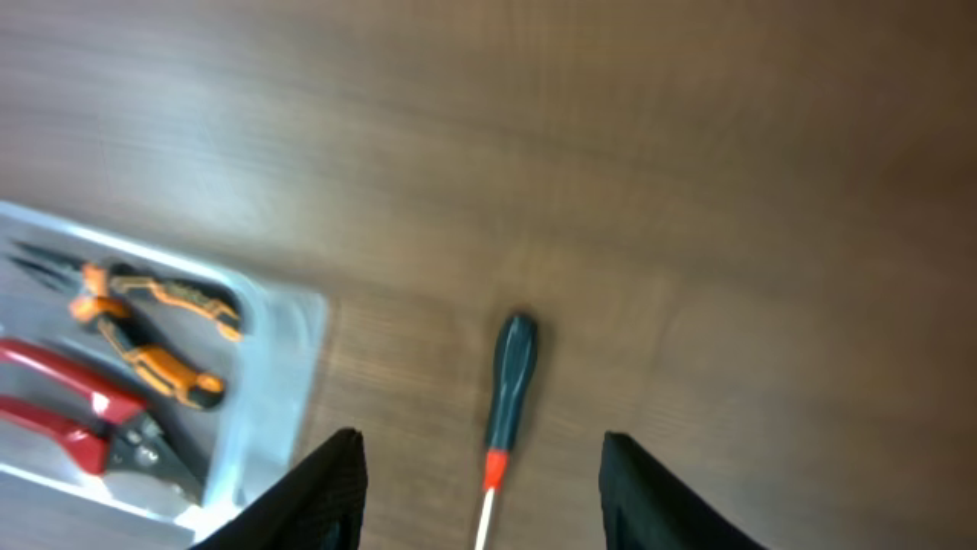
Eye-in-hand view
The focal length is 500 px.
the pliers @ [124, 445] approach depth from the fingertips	14 centimeters
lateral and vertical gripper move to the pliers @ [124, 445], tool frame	left by 21 centimeters, down by 13 centimeters
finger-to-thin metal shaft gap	20 centimeters
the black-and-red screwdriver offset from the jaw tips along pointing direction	16 centimeters
